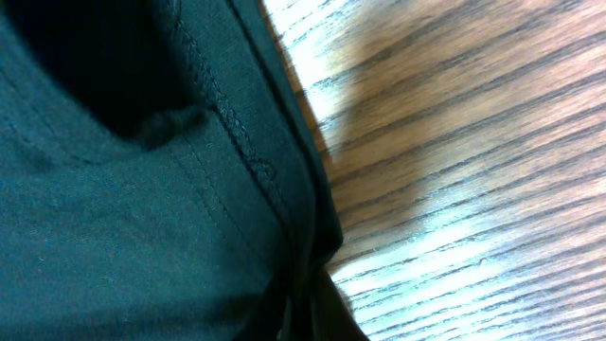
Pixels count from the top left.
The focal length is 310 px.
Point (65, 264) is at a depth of 11.0 centimetres.
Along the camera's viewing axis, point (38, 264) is 11.2 centimetres out.
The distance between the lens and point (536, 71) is 7.1 centimetres.
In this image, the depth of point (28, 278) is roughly 11.5 centimetres.
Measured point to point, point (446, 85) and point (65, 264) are 13.8 centimetres apart.
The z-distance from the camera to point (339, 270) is 9.8 centimetres.
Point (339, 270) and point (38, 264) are 10.9 centimetres apart.
